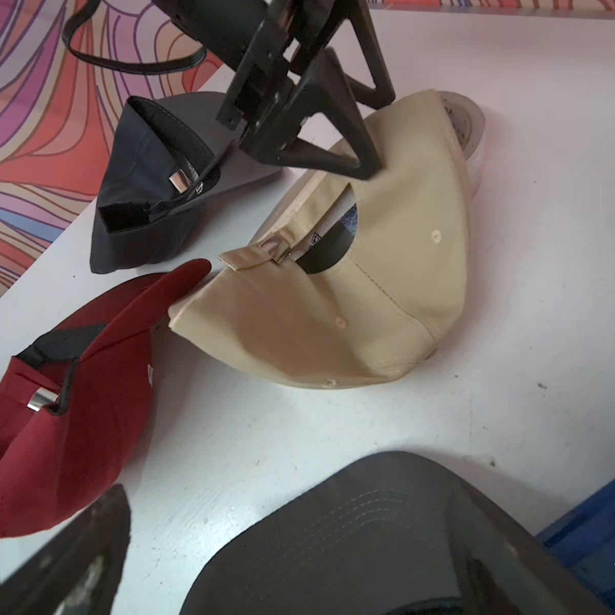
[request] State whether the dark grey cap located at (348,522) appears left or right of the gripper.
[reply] right
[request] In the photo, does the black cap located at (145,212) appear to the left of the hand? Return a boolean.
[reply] true
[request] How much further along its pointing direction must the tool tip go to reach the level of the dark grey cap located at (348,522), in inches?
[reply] 2.6
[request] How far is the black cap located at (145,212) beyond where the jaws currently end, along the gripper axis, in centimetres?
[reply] 30.4
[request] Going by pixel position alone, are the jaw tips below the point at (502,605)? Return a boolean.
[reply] false
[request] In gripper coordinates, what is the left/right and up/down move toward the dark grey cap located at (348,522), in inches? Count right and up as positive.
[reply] 1.3, -4.3
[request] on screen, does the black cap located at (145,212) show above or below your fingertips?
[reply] above
